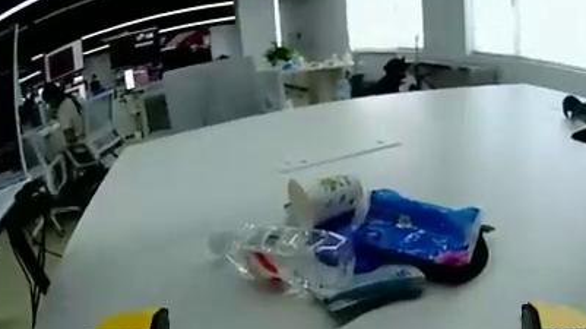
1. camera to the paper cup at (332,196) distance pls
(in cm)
38.0 cm
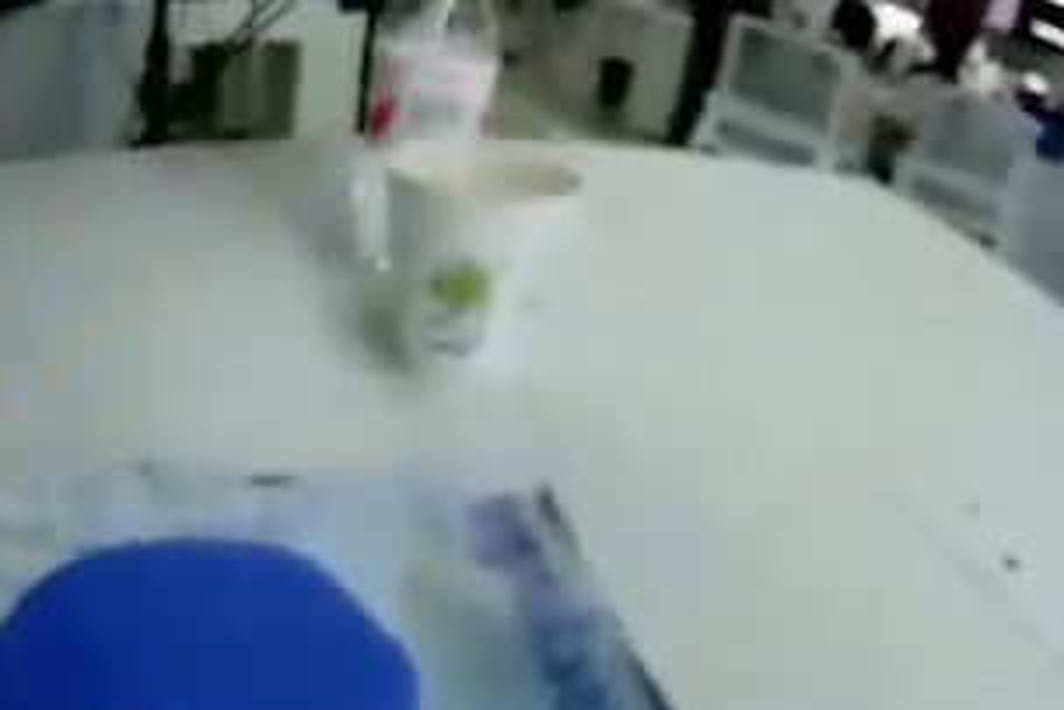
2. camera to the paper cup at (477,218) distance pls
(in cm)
24.6 cm
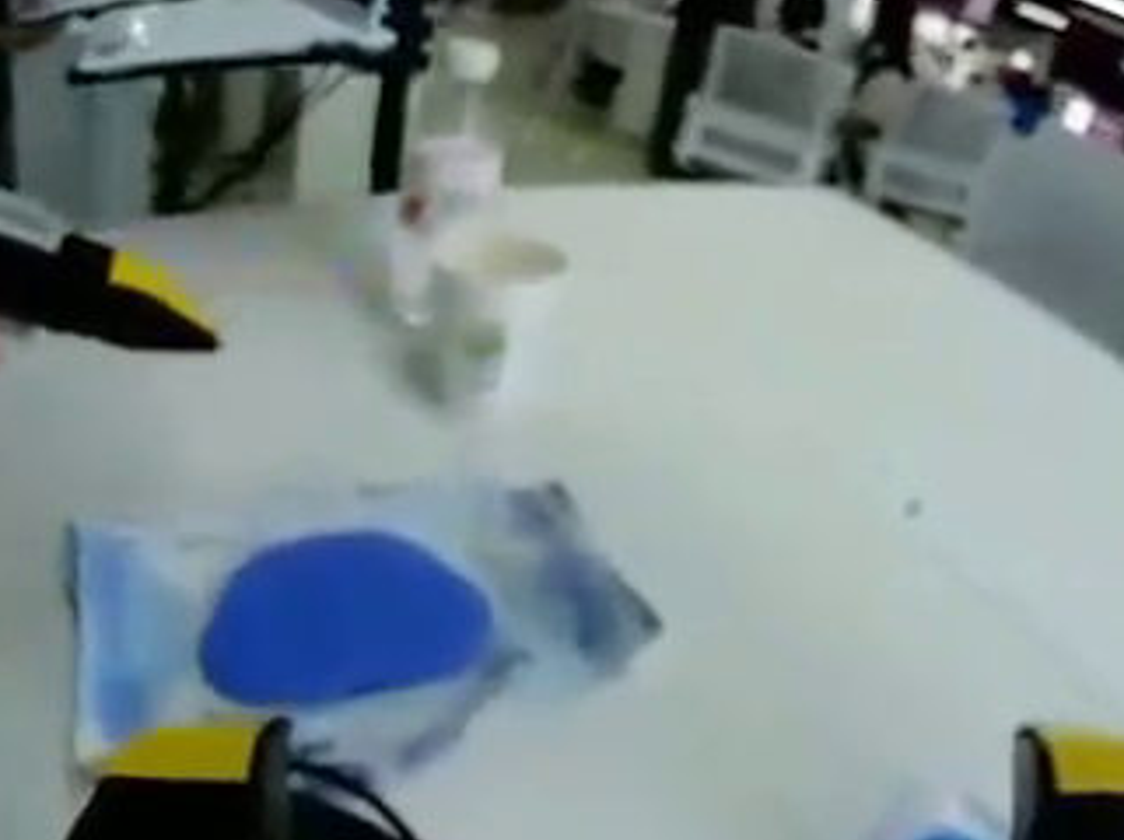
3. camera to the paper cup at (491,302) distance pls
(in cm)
35.6 cm
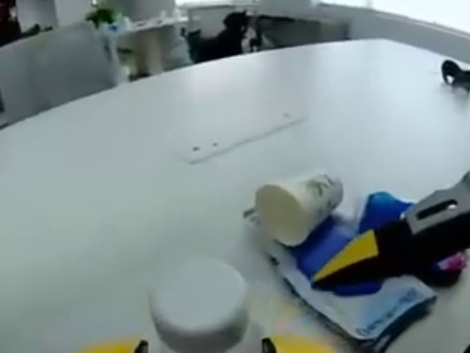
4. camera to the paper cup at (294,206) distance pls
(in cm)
30.6 cm
